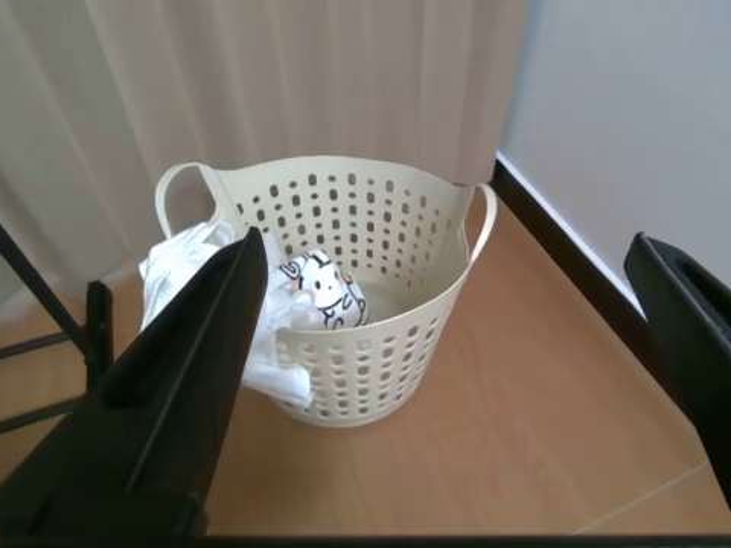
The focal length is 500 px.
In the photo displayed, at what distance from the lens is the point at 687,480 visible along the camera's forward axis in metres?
0.780

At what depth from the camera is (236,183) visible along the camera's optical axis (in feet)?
2.670

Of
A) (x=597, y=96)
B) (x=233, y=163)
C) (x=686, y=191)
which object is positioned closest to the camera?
(x=686, y=191)

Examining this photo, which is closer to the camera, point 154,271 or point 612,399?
point 154,271

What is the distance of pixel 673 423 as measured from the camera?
844mm

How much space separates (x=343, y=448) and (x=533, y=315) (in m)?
0.476

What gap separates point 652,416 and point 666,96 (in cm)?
55.9

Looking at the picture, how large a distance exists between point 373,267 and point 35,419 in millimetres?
644

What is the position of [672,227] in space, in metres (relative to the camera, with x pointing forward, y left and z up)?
(0.802, -0.527, 0.080)

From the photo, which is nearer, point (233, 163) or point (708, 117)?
point (708, 117)

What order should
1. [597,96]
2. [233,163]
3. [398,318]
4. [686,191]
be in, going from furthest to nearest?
[233,163] > [597,96] > [686,191] > [398,318]

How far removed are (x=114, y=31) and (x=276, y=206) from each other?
0.350m

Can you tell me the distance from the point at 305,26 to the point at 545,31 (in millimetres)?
472

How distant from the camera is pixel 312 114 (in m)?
1.009

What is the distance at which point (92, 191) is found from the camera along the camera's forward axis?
3.283ft

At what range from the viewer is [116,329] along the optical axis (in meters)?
1.031

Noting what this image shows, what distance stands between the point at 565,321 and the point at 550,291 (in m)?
0.085

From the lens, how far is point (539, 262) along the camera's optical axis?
1.123m

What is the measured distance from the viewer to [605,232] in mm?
964

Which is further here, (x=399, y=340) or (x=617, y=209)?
(x=617, y=209)

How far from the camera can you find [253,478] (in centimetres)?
81.5

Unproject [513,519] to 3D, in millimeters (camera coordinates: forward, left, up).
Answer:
(754, -233, -387)

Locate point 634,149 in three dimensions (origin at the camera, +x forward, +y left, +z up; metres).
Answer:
(0.831, -0.474, 0.219)
